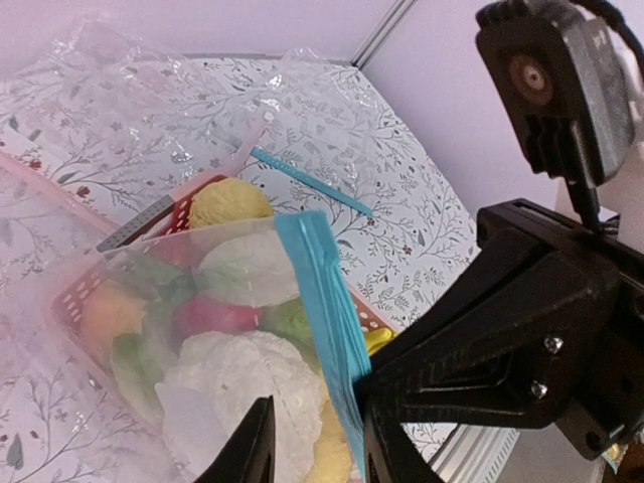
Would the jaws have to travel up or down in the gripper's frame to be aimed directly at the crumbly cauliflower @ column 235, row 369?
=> down
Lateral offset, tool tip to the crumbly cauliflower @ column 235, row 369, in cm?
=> left: 4.8 centimeters
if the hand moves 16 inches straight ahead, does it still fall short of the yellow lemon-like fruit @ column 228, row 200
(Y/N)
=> N
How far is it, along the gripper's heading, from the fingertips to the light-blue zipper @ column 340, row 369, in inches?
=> about 0.2 inches
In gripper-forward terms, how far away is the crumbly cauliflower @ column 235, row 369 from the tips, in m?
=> about 0.070 meters
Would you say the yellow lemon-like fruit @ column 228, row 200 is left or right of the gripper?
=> left
